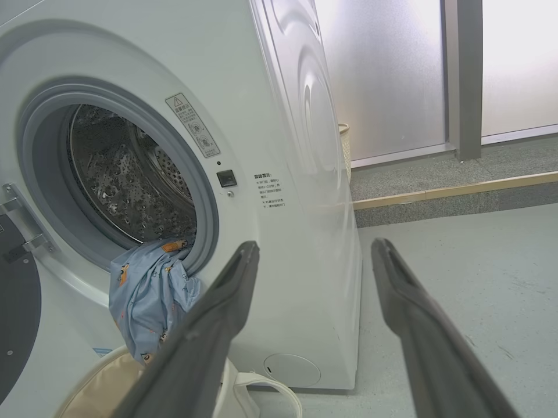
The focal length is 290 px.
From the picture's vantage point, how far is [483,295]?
0.640 m

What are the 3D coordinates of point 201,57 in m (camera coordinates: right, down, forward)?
(-0.081, -0.158, 0.309)

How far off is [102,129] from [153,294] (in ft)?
1.062

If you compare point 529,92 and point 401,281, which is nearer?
point 401,281

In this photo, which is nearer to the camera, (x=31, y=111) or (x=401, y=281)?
(x=401, y=281)

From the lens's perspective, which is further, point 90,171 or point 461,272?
point 461,272

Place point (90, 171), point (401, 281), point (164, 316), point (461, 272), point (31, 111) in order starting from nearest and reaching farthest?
point (401, 281), point (31, 111), point (164, 316), point (90, 171), point (461, 272)

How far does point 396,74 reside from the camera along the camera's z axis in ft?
3.602

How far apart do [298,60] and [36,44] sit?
323 mm

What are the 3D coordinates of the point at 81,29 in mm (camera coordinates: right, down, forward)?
(-225, -204, 342)

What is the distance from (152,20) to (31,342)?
0.550 metres

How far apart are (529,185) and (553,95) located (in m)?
0.463

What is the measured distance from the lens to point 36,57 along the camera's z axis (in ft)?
1.244

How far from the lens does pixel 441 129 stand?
45.40 inches

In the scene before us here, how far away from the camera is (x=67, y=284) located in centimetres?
58.0

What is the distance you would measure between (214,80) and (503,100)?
4.059ft

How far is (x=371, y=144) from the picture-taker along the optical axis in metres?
1.254

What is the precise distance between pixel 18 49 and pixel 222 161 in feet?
0.953

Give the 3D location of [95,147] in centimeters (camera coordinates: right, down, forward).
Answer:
(-34.5, -11.7, 57.8)

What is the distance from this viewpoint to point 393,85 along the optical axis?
1.119 metres

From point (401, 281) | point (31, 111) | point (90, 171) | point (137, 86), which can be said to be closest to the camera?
point (401, 281)

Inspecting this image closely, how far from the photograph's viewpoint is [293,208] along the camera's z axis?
14.25 inches

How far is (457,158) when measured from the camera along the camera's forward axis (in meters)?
1.102
